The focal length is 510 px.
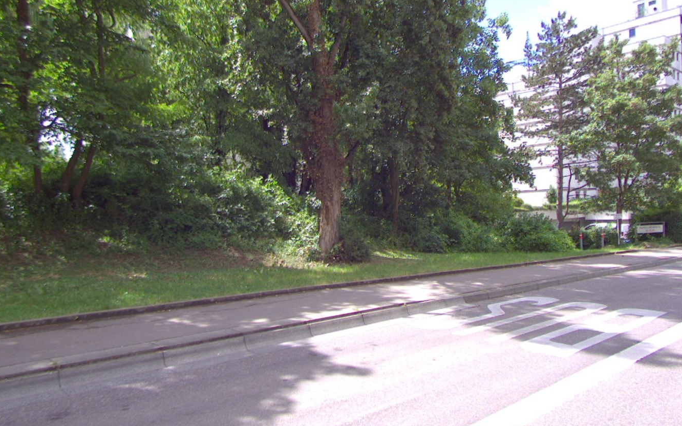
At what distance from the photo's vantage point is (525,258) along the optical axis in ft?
49.2

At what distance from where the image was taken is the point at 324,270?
1105 centimetres

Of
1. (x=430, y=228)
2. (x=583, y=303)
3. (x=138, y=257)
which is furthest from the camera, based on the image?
(x=430, y=228)

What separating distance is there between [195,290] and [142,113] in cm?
698

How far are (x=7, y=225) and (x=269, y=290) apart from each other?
7.14m

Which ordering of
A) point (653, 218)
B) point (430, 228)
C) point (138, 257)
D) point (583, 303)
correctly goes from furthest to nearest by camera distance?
point (653, 218)
point (430, 228)
point (138, 257)
point (583, 303)

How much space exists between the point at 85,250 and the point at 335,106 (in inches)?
264

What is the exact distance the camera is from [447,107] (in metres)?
15.0

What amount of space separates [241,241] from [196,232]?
4.08 ft

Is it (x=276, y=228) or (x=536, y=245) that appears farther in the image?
(x=536, y=245)

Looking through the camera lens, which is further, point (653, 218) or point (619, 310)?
point (653, 218)

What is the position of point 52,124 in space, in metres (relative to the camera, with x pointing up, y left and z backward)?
(2.06, 7.00, -11.83)

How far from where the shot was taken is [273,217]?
15.1 m

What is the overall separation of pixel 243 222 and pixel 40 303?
296 inches

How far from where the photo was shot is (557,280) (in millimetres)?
11542

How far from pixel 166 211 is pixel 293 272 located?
5455mm

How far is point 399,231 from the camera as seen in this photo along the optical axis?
19979 millimetres

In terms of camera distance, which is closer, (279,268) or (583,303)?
(583,303)

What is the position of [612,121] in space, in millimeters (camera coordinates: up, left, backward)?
(4073, -12484, -24573)

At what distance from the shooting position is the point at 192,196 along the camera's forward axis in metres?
14.3

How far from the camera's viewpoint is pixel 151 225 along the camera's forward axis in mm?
12892

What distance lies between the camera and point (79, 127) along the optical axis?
11156 mm

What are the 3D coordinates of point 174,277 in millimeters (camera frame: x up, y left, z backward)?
(-1245, 3347, -9995)
